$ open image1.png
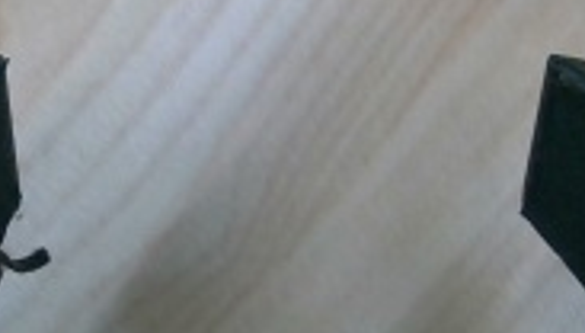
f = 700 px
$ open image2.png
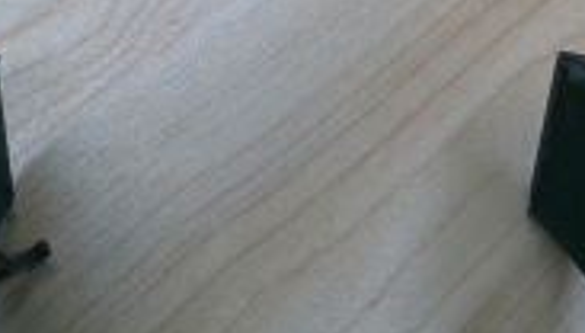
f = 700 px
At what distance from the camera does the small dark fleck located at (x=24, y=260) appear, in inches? 3.8 inches
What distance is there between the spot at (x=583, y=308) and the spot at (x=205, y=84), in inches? 2.5 inches
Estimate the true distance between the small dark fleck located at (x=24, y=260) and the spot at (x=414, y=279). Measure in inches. 2.2 inches
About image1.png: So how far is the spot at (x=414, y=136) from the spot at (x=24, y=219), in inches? 2.9 inches
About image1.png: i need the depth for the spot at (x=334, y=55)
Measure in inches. 5.4 inches
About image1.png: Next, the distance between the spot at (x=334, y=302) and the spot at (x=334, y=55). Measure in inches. 1.9 inches
